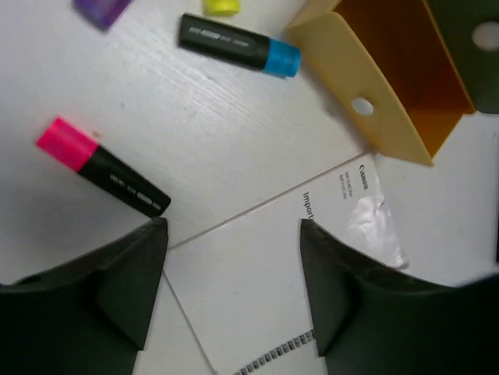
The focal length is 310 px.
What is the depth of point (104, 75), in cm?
22.5
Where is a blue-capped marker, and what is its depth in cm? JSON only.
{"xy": [246, 48], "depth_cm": 24.8}
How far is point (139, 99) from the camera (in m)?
0.239
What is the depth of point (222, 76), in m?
0.261
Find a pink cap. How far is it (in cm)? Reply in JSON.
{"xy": [63, 141], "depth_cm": 20.9}
